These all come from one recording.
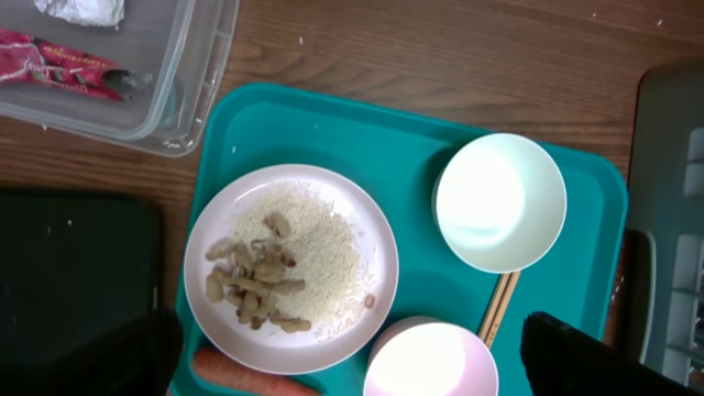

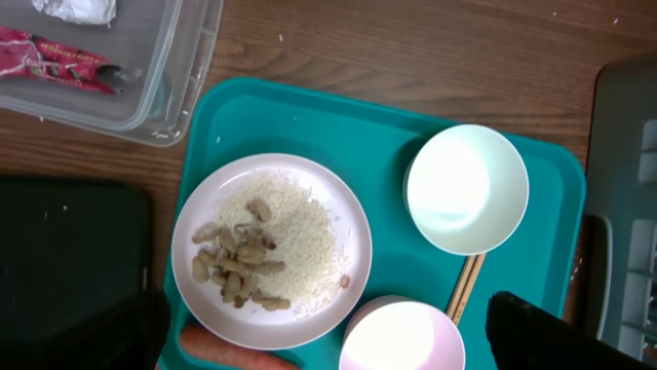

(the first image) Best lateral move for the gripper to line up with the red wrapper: left.
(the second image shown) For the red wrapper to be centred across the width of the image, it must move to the right.
